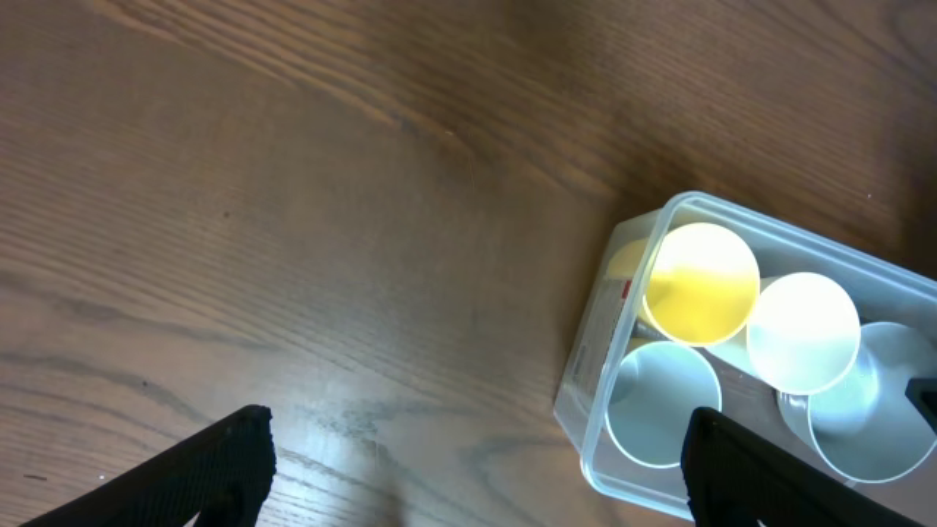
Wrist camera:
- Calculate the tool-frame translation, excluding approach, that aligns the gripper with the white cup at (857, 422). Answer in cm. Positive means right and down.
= (31.0, 20.6)
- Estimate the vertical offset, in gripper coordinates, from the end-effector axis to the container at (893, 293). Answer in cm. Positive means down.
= 8.8
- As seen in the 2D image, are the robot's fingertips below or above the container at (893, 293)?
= below
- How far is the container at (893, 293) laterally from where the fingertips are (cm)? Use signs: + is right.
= 29.3
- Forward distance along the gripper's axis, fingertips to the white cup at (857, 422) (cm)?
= 21.4
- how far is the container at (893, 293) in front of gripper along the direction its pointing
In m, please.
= 0.215
